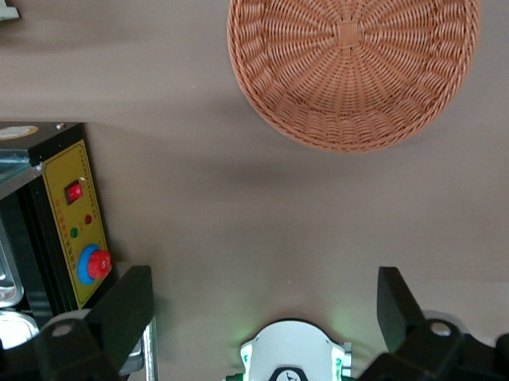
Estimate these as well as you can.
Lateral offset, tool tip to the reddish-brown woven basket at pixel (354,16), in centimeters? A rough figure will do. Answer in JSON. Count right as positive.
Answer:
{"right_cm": 9}
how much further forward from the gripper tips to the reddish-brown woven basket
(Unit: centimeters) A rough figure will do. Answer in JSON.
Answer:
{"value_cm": 35}
